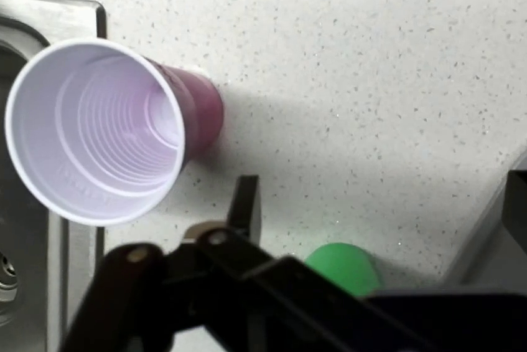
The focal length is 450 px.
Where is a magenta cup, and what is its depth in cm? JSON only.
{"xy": [114, 115], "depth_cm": 29.7}
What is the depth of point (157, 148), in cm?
33.5
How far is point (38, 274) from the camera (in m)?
0.53
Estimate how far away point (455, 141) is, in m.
0.31
